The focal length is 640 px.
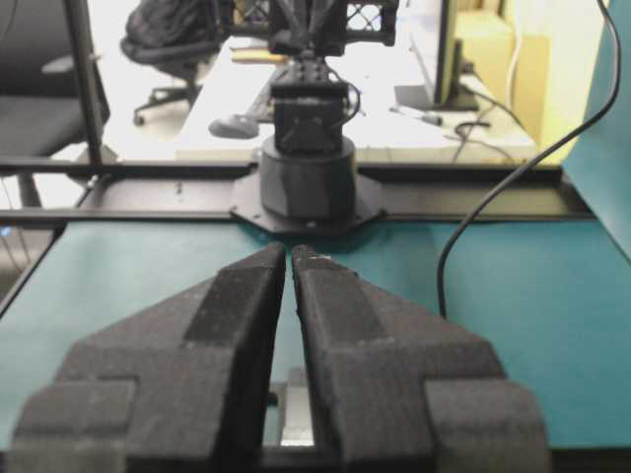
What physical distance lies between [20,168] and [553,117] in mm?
1475

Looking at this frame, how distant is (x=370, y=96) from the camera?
52.67 inches

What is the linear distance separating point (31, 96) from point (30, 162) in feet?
4.011

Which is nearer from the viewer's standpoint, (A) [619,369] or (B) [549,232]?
(A) [619,369]

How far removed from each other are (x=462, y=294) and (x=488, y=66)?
1417 mm

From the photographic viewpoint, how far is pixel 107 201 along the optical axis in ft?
2.815

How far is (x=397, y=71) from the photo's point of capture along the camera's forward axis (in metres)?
1.522

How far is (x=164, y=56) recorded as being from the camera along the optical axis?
287.2 cm

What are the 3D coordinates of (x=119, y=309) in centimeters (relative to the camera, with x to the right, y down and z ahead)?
(-19.3, 6.7, 64.4)

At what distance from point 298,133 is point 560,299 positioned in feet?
1.100

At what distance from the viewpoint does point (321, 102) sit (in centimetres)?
65.8

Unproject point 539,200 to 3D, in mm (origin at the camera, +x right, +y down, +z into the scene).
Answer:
(318, -60, 894)

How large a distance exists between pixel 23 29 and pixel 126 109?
115.2cm

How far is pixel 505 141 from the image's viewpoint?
1123 millimetres

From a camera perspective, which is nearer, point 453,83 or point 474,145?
point 474,145

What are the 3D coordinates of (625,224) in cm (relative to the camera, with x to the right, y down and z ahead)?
(37.0, -2.3, 75.5)

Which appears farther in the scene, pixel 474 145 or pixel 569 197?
pixel 474 145

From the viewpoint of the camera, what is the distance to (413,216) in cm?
83.0

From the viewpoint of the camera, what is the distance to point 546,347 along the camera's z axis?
24.64 inches

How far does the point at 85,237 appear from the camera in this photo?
769mm

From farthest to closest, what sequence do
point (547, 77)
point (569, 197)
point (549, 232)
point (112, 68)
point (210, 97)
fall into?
1. point (112, 68)
2. point (547, 77)
3. point (210, 97)
4. point (569, 197)
5. point (549, 232)

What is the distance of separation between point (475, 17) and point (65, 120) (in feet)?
4.487

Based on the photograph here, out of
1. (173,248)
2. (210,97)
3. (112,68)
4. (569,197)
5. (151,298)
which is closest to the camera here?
(151,298)
